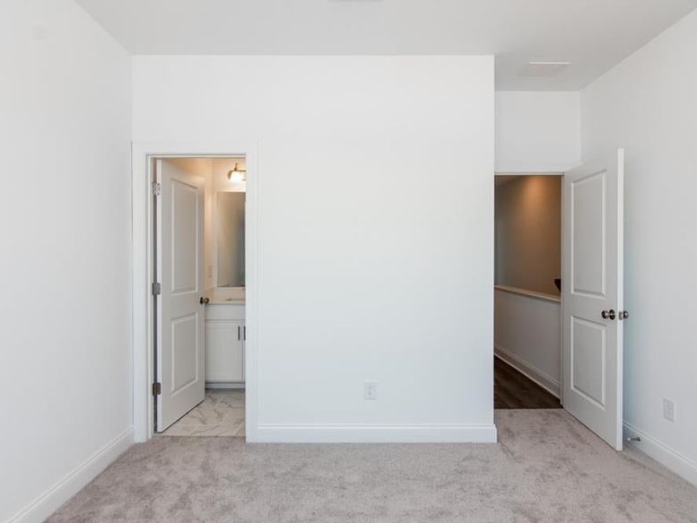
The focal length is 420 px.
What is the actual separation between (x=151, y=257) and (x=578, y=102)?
11.2ft

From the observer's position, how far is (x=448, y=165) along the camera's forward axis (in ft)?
9.01

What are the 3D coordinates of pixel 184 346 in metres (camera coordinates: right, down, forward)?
(-1.27, 0.66, 3.24)

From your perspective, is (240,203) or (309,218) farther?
(240,203)

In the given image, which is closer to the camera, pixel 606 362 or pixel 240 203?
pixel 606 362

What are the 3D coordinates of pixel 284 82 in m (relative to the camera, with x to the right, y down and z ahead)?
(-0.42, -1.18, 2.76)

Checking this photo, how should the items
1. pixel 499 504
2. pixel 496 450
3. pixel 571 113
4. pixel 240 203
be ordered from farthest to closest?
pixel 240 203
pixel 571 113
pixel 496 450
pixel 499 504

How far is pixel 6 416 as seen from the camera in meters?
1.77

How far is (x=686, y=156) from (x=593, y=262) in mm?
837

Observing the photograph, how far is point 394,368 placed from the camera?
2.77 metres

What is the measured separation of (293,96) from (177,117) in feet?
2.58

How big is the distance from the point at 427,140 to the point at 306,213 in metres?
0.94

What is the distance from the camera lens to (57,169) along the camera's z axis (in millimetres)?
2075

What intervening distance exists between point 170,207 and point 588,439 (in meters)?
3.30

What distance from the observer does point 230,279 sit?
419cm

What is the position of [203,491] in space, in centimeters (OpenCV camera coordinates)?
(-76, 120, 218)

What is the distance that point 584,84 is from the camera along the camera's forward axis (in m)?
3.15

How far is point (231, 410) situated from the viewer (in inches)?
132

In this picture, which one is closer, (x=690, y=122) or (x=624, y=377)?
(x=690, y=122)

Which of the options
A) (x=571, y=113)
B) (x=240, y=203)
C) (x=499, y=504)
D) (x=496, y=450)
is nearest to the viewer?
(x=499, y=504)

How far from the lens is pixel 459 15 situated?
7.46 ft

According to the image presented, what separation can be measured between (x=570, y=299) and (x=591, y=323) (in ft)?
1.10

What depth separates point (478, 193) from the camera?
274cm
